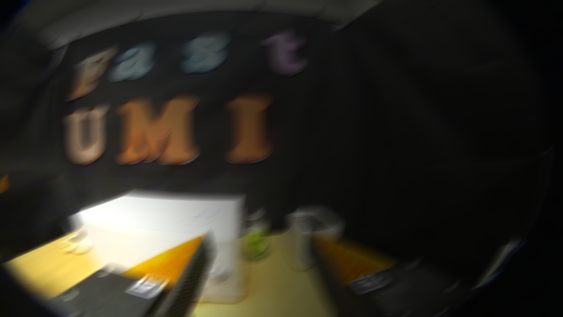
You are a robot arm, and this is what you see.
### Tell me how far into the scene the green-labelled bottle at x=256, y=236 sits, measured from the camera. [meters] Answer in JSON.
{"estimate_m": 0.576}

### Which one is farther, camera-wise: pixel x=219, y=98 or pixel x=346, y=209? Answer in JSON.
{"estimate": "pixel x=346, y=209"}

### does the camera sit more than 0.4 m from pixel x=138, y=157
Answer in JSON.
{"estimate": true}

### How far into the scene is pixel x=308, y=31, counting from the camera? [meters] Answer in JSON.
{"estimate_m": 0.928}

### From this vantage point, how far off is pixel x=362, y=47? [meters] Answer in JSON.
{"estimate_m": 0.946}

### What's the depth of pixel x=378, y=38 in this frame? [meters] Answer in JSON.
{"estimate_m": 0.807}

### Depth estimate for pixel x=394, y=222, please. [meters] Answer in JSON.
{"estimate_m": 0.785}

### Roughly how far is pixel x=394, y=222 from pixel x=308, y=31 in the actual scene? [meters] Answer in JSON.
{"estimate_m": 1.246}

